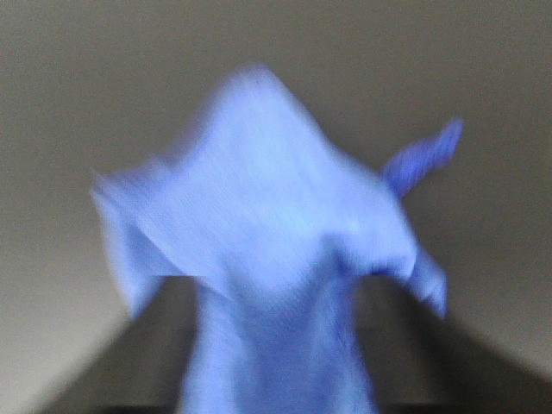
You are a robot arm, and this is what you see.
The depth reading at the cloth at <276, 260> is 18.8 cm.
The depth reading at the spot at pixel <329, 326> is 19.8 cm.
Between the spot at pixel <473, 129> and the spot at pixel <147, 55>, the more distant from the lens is the spot at pixel <147, 55>.
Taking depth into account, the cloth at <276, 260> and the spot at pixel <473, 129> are 11.5 cm apart.
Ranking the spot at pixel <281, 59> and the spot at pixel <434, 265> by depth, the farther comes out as the spot at pixel <281, 59>.
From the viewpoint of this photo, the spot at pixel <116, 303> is 21.1 cm away.
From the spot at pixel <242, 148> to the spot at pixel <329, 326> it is 9.3 cm.
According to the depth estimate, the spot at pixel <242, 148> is 20.8 cm from the camera.
